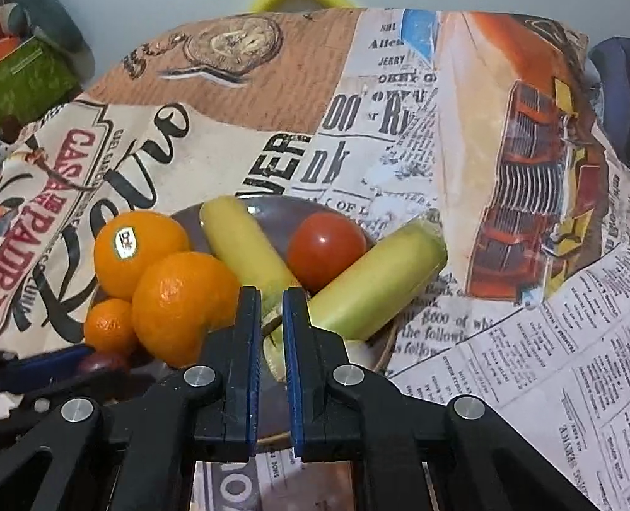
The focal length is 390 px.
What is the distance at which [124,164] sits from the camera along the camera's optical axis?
332 millimetres

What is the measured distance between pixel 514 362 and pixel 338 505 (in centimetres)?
11.9

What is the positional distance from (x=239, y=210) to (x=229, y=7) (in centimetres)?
114.2

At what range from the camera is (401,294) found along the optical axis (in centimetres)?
19.8

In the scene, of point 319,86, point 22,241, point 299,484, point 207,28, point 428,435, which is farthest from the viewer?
point 207,28

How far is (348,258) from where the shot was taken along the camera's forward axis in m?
0.221

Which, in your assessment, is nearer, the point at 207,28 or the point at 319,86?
the point at 319,86

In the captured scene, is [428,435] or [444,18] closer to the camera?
[428,435]

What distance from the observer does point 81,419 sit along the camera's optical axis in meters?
0.061

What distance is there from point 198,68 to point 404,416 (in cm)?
44.3

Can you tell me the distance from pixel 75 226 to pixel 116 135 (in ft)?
0.470

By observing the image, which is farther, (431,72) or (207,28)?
(207,28)

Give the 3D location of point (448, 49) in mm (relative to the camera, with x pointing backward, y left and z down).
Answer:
(-368, -154, -219)

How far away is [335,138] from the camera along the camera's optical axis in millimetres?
355

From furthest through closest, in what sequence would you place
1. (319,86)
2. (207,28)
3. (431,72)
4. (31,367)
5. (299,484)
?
(207,28) > (319,86) > (431,72) > (299,484) > (31,367)

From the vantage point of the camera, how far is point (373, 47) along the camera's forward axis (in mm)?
414

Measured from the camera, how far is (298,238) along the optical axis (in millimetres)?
227

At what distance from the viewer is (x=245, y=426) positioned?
0.074 m

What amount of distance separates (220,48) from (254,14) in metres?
0.103

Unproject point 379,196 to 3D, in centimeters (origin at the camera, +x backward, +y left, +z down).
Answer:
(-30.6, -5.2, -4.6)

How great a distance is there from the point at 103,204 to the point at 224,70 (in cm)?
22.1

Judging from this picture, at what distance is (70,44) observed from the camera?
1.124 metres

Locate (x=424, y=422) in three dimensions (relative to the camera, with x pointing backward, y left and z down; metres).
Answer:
(-0.072, -0.023, 0.034)
